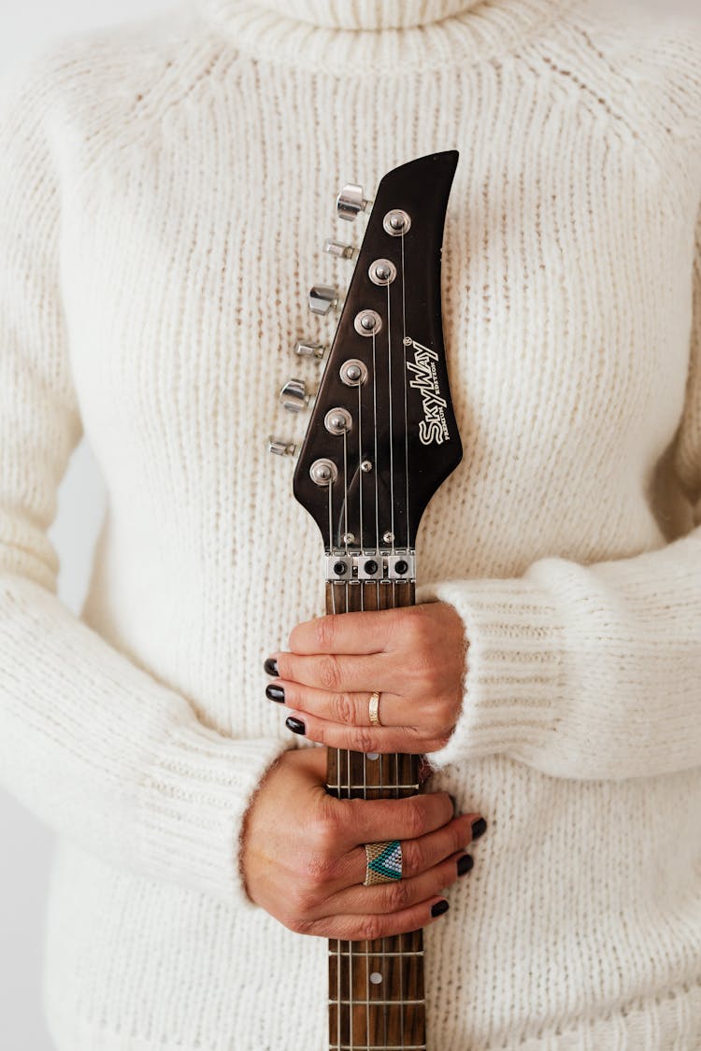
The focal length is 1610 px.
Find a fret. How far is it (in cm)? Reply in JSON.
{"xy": [381, 953], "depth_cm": 77.9}
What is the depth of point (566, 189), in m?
0.807
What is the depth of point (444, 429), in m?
0.767
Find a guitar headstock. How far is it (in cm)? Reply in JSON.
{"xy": [380, 380], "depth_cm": 75.9}
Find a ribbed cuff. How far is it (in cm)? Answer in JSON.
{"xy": [503, 667], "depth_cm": 75.8}
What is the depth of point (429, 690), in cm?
74.9
